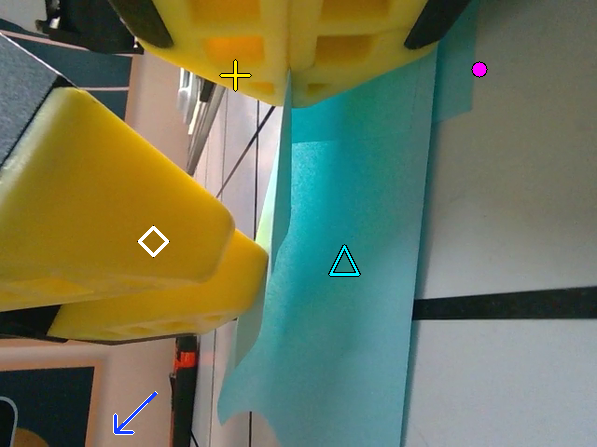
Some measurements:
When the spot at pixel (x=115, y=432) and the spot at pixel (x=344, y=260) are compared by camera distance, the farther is the spot at pixel (x=115, y=432).
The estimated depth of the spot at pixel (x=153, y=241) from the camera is 6.5 centimeters.
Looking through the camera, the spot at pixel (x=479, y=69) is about 6.5 centimeters away.
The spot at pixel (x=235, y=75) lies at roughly 7.4 centimeters from the camera.
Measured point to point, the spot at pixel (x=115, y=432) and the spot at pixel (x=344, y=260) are 58.0 centimeters apart.
